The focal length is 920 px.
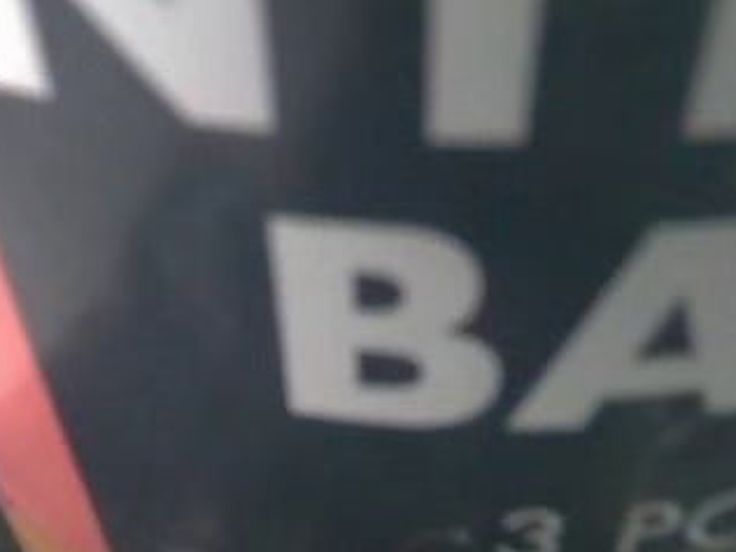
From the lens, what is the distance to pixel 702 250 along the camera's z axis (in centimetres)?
4.8

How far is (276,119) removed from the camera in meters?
0.044

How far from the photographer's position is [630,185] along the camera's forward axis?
46mm

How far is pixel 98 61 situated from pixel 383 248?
0.056ft

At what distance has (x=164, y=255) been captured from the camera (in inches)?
1.98

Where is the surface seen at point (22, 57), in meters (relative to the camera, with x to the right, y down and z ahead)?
(-0.018, -0.011, 0.045)

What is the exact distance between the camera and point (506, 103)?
0.141ft

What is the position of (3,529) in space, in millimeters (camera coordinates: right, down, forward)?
(-25, 18, 64)

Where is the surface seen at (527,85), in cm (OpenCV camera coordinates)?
(0.7, -0.9, 4.2)

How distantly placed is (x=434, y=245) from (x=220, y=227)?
0.011m

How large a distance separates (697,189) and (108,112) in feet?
0.098

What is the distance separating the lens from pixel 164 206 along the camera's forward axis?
0.048 metres

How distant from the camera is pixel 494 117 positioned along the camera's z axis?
0.043m

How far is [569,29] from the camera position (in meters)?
0.041

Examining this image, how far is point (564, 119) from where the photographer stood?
1.71 inches

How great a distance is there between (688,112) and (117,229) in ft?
0.099
